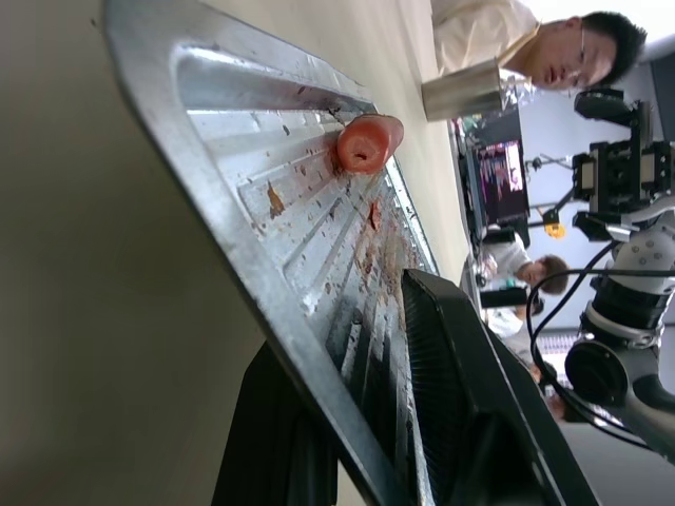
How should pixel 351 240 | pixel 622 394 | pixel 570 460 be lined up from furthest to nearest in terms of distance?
1. pixel 622 394
2. pixel 351 240
3. pixel 570 460

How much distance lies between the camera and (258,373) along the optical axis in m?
0.070

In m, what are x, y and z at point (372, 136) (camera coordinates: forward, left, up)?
(0.133, -0.011, 0.038)

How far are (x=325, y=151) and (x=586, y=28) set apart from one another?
113.0 centimetres

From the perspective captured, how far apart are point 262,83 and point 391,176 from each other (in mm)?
148

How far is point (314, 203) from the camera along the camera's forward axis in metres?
0.102

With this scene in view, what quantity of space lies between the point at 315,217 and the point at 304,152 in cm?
2.4

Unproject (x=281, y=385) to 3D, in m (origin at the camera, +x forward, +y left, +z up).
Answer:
(0.067, 0.009, -0.021)

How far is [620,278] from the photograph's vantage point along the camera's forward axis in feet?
1.214

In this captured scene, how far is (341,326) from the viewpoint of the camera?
0.080 metres

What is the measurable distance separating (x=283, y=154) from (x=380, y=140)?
4.8 centimetres

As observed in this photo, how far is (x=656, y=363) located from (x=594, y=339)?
0.174ft

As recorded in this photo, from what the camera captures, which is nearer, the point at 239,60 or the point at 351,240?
the point at 239,60

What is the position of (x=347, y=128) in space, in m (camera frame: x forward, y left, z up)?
(0.136, -0.003, 0.041)

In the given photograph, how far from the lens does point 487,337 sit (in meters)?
0.068

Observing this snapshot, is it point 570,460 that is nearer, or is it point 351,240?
point 570,460

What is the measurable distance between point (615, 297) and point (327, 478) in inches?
15.98

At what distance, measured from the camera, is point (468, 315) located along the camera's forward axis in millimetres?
71

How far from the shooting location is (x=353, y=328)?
84 mm

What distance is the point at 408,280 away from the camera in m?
0.091

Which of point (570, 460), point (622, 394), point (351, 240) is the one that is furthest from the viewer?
point (622, 394)

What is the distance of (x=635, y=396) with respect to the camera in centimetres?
37.2

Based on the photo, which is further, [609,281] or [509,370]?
[609,281]
